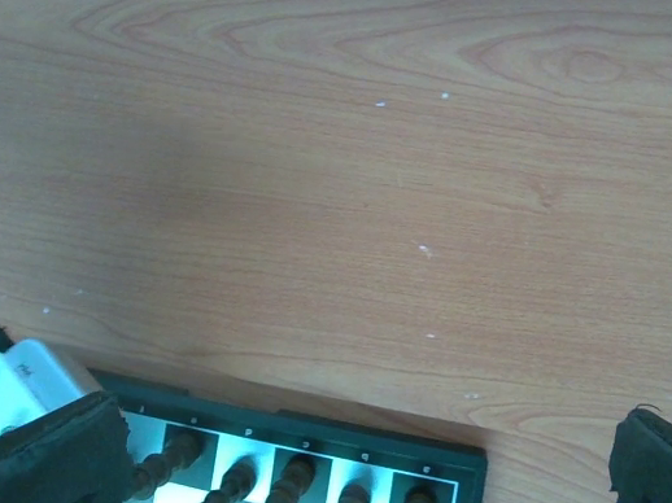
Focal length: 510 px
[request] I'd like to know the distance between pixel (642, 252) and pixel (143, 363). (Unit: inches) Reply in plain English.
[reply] Measured in 3D, the distance from pixel (642, 252) to pixel (143, 363) is 11.2 inches.
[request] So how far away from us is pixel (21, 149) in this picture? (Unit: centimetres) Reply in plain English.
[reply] The distance from the camera to pixel (21, 149) is 32.7 centimetres.
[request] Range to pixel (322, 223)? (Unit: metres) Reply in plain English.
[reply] Pixel (322, 223) is at a depth of 0.286 metres.
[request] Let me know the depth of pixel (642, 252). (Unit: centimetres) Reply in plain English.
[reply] The camera is separated from pixel (642, 252) by 25.1 centimetres.
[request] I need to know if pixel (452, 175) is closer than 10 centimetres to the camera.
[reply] No.
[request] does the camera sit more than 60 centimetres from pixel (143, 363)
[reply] No.
